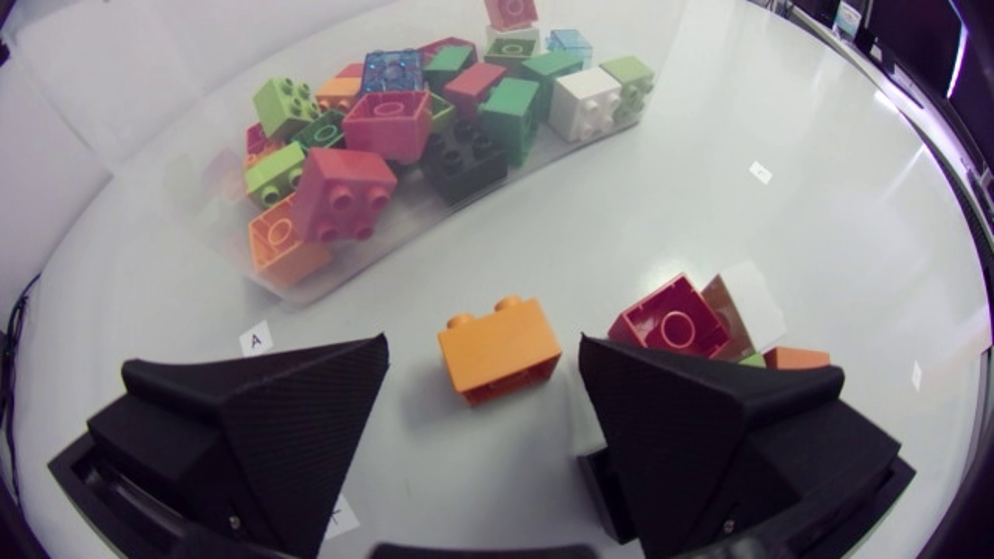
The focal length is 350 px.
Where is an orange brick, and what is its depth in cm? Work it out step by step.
Pixel: (497, 348)
Edge pixels: (447, 368), (552, 329)
Size in pixels = sqrt((552 - 447)^2 + (368 - 329)^2) = 112 px
True size ≈ 3.2 cm
Depth = focal length * true size / size in pixels = 350 * 3.2 / 112 = 10.0 cm
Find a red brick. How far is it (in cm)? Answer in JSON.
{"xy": [670, 317], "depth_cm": 10.5}
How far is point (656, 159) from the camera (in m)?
0.175
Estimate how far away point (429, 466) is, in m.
0.105
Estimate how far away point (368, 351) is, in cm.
9.3
